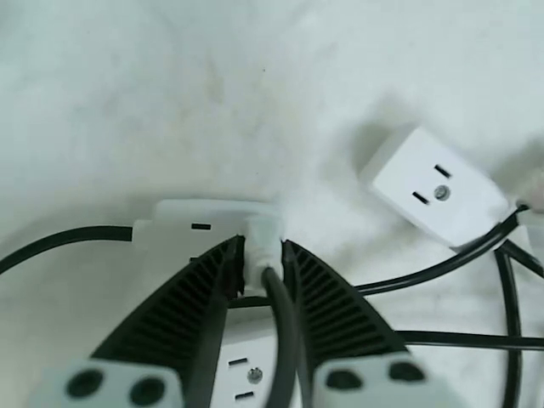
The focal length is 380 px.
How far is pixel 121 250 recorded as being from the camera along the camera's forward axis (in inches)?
5.74

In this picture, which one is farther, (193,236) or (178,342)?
(193,236)

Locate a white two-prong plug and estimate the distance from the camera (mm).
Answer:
(262, 232), 132 mm

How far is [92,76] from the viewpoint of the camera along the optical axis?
0.14 metres

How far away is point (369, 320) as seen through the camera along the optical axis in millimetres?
92

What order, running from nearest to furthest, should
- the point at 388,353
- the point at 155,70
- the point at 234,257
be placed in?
the point at 388,353 < the point at 234,257 < the point at 155,70

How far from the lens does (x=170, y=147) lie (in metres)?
0.15

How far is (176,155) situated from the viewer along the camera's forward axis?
0.15 metres

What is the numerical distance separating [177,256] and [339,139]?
78 millimetres

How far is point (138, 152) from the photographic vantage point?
145 millimetres

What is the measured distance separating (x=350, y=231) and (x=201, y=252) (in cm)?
5.9

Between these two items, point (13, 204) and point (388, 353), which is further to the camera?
point (13, 204)

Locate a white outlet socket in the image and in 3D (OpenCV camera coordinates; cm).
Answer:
[200, 229], at (-3.1, 1.0, 14.8)

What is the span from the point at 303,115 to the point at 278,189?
3.1 centimetres

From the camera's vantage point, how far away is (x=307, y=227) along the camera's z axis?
0.496 ft

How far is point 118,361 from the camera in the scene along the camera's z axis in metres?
0.08

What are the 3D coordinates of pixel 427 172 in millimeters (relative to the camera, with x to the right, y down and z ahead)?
(51, -11, 134)

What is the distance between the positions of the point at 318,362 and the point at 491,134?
124 mm

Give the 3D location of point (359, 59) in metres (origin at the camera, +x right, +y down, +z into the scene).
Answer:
(0.031, -0.057, 0.151)
